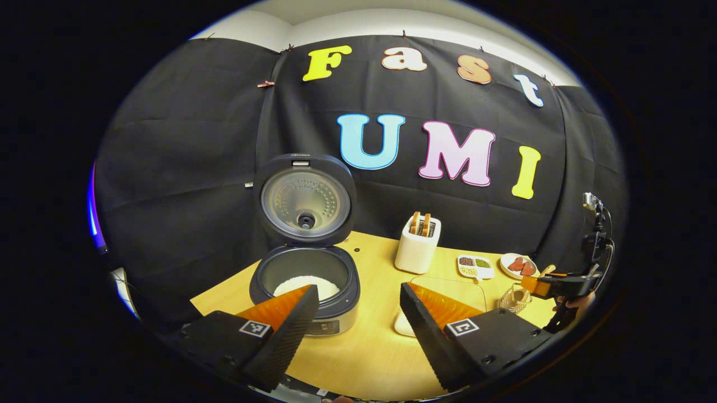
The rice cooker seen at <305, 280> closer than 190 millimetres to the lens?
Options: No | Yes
No
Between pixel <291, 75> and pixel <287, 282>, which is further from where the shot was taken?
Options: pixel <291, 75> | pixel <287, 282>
pixel <291, 75>
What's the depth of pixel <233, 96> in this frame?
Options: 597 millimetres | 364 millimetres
597 millimetres
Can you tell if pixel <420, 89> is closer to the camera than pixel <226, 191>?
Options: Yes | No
Yes
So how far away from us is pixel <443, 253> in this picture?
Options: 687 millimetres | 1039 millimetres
687 millimetres
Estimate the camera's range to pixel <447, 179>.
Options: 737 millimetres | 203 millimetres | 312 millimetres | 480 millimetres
737 millimetres
